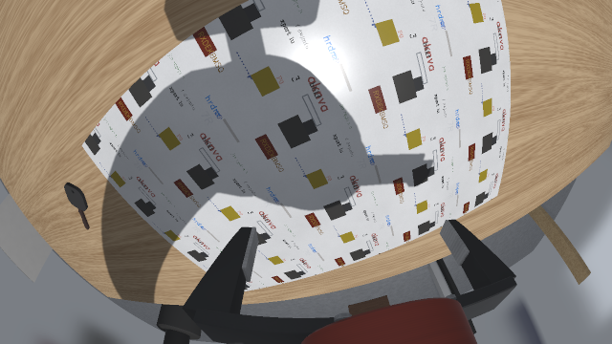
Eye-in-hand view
Q: Okay, how far behind the spot at pixel column 136, row 119 does the key near column 77, row 201 sit (inches)?
A: 1.0 in
Q: Okay, how far behind the spot at pixel column 184, row 27 does the spot at pixel column 251, row 166 sit (inches)?
A: 1.8 in
Q: Can you tell how far the spot at pixel column 194, row 134 is from the camera (inches)?
A: 4.3 in
Q: camera to the spot at pixel column 341, row 58 distance pls
(in inches)
A: 3.7 in
